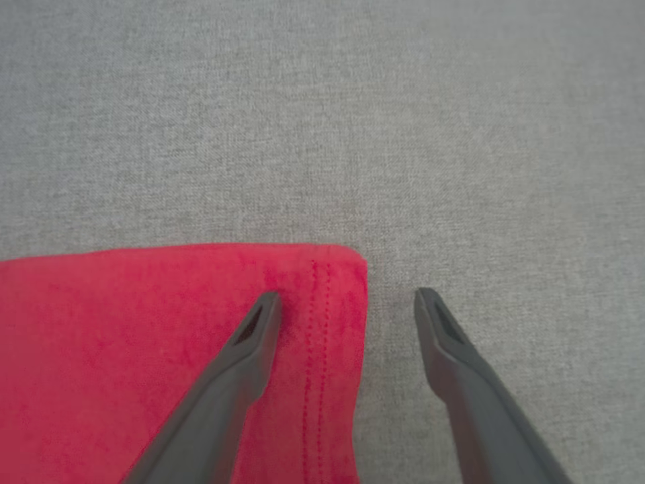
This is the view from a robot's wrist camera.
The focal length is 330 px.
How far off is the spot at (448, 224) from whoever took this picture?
13.3 centimetres
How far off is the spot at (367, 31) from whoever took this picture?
15.0 centimetres
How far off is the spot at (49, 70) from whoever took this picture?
14.3 centimetres
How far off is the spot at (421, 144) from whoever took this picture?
13.8 centimetres
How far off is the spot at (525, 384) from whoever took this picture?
12.2 centimetres
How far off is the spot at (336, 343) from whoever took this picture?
11.3 centimetres
